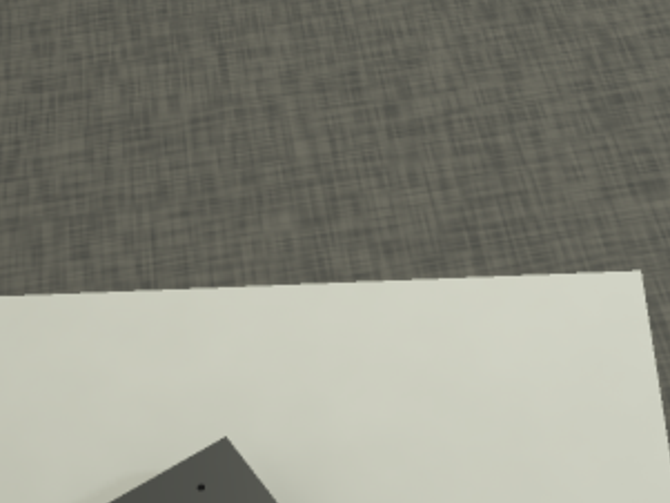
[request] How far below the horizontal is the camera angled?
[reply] about 46 degrees
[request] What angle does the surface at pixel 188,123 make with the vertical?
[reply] about 90 degrees
